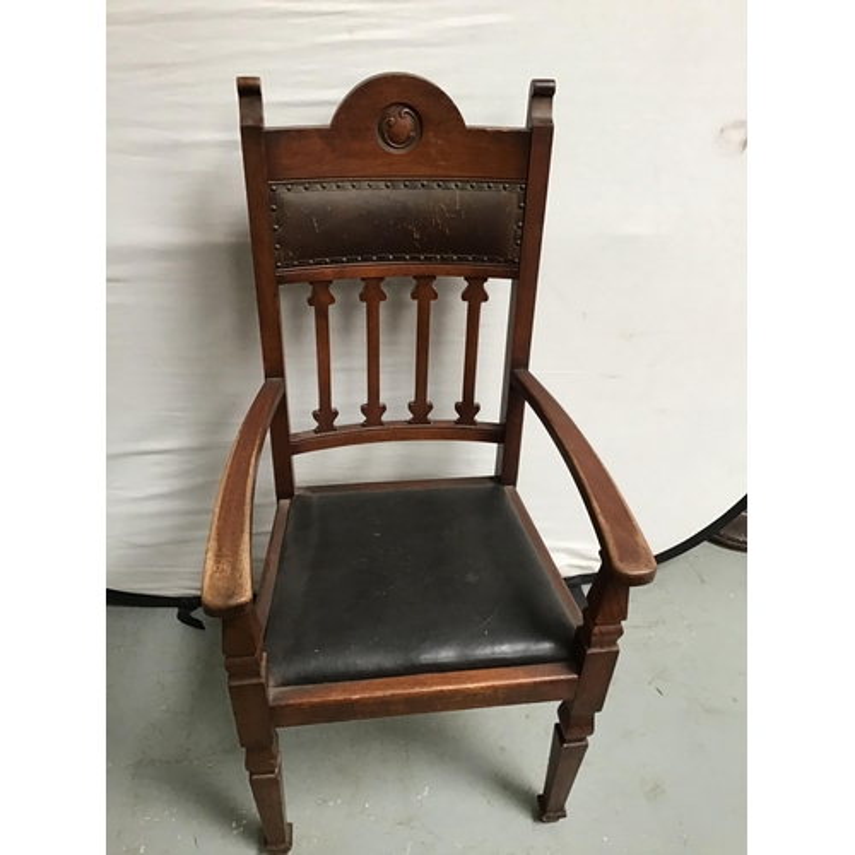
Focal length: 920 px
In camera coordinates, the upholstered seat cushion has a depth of 1.55 m.
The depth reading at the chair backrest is 1.64 m.
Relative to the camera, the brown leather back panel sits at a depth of 1.63 m.
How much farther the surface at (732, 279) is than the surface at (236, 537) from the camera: 0.64 m.
